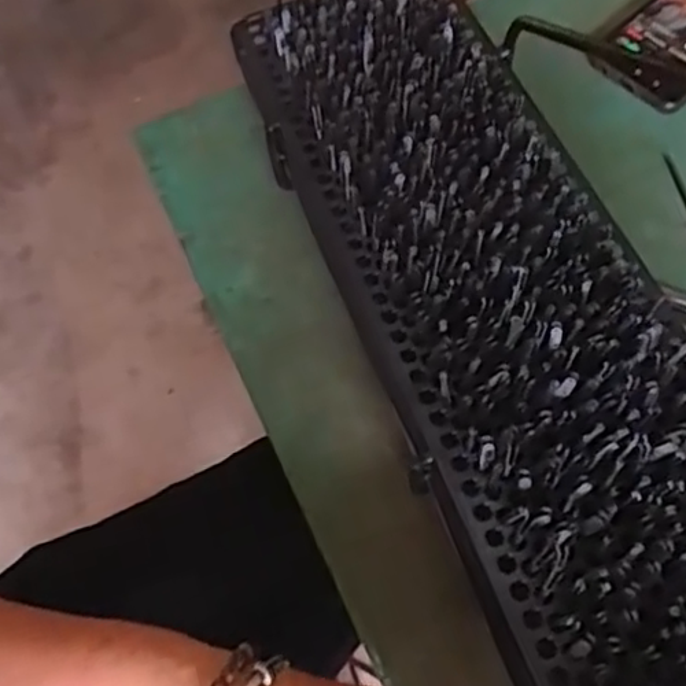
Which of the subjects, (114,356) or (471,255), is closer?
(471,255)

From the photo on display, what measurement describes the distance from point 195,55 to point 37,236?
43.8cm

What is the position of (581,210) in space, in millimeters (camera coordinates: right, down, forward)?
(123, -68, 399)

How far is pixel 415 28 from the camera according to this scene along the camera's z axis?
460mm

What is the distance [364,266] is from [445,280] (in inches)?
1.97

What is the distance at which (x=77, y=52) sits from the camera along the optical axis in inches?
56.34

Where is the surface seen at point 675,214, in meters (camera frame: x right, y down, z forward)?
(0.211, -0.081, 0.487)

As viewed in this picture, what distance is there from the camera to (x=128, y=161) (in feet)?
4.341

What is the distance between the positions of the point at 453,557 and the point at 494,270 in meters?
0.146

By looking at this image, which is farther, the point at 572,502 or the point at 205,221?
the point at 205,221

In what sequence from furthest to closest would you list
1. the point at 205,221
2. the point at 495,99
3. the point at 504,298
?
the point at 205,221, the point at 495,99, the point at 504,298

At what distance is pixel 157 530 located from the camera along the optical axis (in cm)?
51.5

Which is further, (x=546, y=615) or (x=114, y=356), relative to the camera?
(x=114, y=356)

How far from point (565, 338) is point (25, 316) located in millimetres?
1026

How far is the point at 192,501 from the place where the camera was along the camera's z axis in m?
0.526

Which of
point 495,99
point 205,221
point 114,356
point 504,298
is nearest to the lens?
point 504,298

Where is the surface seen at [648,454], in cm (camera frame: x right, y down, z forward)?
(13.2, 4.8, 34.1)

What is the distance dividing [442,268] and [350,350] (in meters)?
0.084

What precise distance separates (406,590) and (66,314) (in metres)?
0.937

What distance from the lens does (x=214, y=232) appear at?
1.648 ft

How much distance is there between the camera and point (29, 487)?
1120 millimetres

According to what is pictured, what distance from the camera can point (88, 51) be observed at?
4.650 feet

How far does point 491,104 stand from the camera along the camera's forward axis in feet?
1.407
